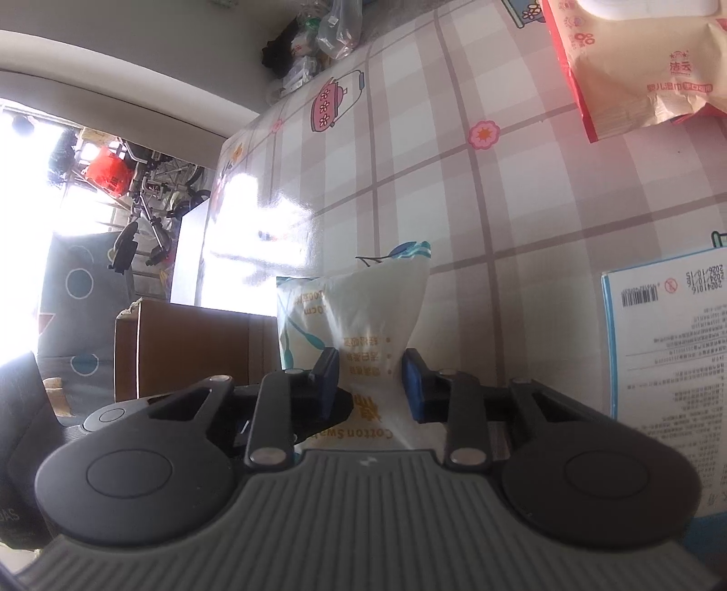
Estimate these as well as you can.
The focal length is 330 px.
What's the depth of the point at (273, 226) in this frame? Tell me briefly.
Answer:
Along the camera's viewing axis, the point at (273, 226) is 0.325m out.
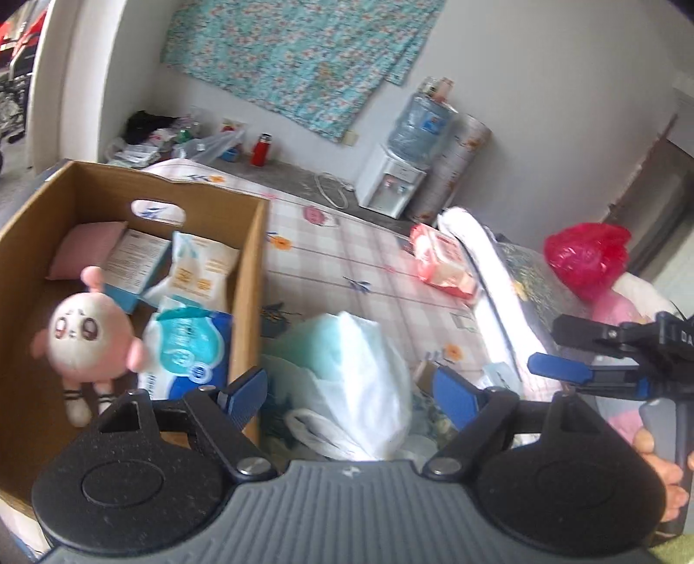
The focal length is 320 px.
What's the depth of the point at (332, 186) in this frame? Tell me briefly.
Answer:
Along the camera's viewing axis, the point at (332, 186) is 1.918m out.
